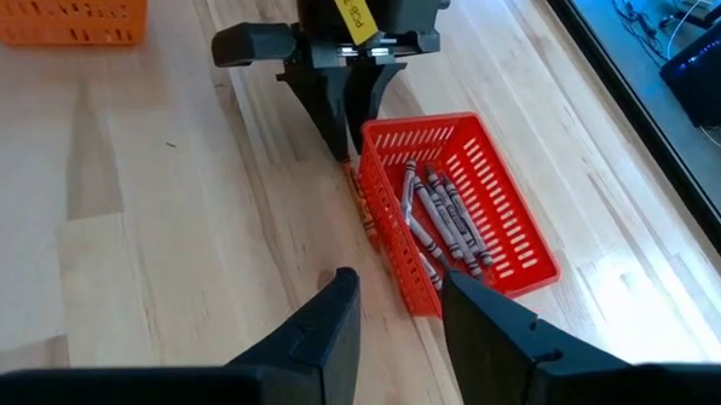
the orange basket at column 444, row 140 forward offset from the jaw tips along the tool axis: 25.1 centimeters
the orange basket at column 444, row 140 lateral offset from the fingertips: 5.4 centimeters to the right
